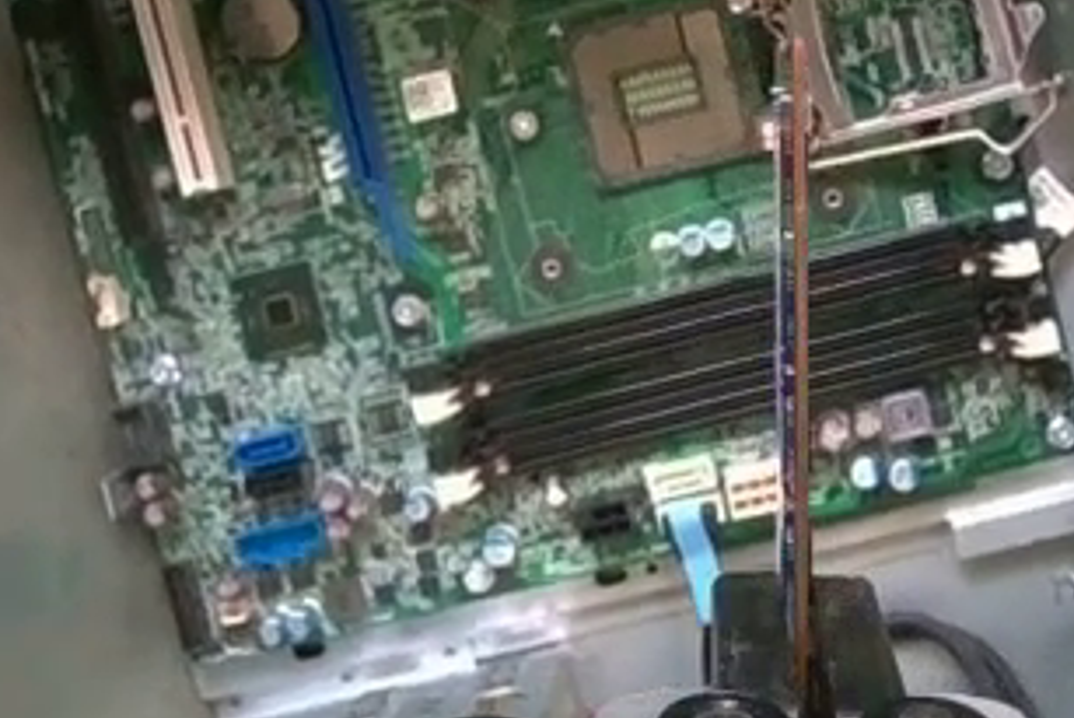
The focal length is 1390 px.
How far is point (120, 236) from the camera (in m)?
0.36
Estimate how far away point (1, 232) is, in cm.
33.3
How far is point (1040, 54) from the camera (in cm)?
33.4
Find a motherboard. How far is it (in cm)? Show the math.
Pixel: (404, 5)
Opposite edges: (70, 215), (1027, 7)
Span in pixels = sqrt((1027 - 70)^2 + (215 - 7)^2) = 979 px
Actual span ≈ 25.0 cm
Distance from the camera = focal length * actual span / span in pixels = 1390 * 25.0 / 979 = 35.5 cm
